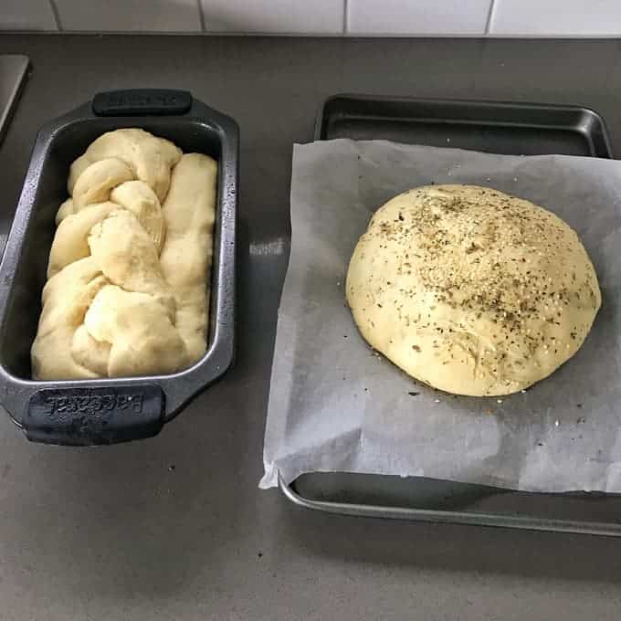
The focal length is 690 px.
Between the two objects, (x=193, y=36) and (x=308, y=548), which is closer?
(x=308, y=548)

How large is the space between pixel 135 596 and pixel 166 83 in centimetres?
70

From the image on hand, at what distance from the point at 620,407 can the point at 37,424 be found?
520 millimetres

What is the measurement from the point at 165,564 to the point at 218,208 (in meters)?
0.35

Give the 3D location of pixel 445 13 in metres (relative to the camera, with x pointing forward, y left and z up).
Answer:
(0.98, -0.19, 0.42)

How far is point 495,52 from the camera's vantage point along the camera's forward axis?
1.01 m

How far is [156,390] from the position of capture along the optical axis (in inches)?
21.5

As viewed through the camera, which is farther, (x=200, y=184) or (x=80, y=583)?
(x=200, y=184)

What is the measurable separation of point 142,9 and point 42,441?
2.28ft

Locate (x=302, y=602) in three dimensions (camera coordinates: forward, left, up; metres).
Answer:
(0.57, 0.01, -0.24)

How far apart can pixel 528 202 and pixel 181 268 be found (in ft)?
1.26

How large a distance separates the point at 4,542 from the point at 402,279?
432mm

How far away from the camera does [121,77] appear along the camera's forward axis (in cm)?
99

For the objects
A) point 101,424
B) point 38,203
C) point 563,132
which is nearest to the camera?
point 101,424

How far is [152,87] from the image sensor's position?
98cm

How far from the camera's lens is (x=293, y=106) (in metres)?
0.96

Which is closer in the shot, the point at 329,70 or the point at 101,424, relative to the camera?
the point at 101,424

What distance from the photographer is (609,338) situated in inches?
27.8

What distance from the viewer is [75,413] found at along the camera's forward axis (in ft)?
1.75

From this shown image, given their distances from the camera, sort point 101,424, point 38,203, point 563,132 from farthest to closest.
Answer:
point 563,132 > point 38,203 > point 101,424

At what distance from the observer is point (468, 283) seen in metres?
0.66

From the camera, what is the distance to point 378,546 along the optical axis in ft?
1.96

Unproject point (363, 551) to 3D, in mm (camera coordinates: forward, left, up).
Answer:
(595, -45, -207)
